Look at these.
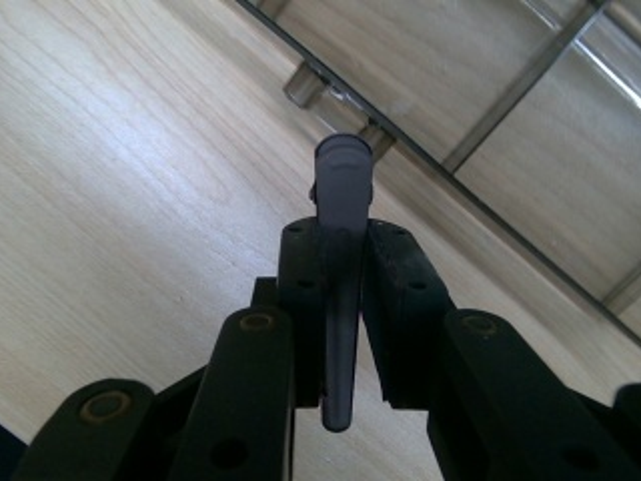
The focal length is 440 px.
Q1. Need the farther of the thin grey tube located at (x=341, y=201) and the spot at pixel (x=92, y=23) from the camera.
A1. Probably the spot at pixel (x=92, y=23).

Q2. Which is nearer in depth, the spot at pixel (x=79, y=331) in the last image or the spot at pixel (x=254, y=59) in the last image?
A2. The spot at pixel (x=254, y=59) in the last image is nearer.

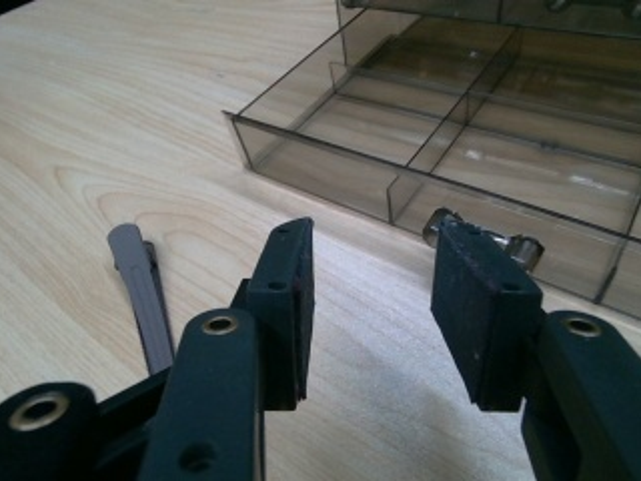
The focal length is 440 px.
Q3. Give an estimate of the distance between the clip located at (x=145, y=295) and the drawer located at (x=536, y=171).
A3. approx 15.6 centimeters

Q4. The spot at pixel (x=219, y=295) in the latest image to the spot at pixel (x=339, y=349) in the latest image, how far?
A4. Around 5.0 centimeters, point to point.

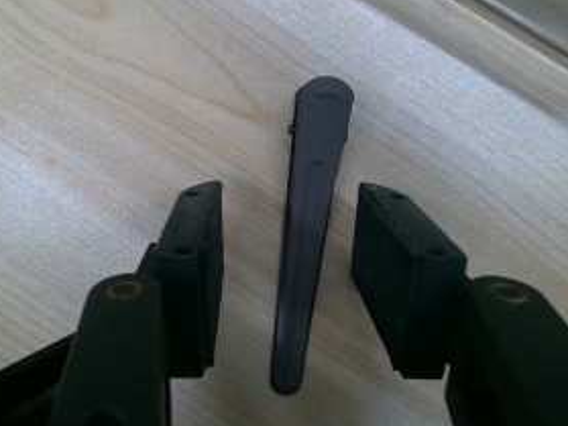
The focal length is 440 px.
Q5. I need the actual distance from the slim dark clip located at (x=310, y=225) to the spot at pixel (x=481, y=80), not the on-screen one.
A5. Best guess: 5.7 centimeters.

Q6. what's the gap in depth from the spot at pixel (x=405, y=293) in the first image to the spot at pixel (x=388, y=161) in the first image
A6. Estimated 7.0 centimeters.

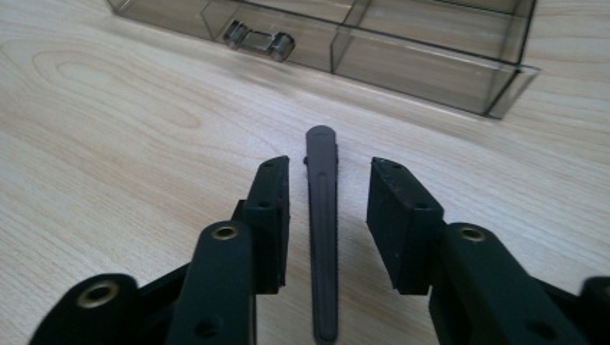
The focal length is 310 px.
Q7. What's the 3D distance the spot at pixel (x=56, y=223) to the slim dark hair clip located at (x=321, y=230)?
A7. 11.4 centimeters

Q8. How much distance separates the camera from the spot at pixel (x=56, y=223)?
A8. I'd say 13.3 centimeters.

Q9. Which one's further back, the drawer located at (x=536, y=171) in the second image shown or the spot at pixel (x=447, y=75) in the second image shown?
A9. the spot at pixel (x=447, y=75) in the second image shown

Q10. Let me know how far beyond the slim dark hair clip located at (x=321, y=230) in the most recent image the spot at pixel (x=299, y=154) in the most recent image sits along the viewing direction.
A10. My estimate is 2.1 centimeters.

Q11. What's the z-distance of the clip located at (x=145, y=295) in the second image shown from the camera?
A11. The depth is 16.0 centimeters.

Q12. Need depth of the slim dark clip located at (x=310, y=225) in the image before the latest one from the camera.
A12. Looks like 11.0 centimeters.

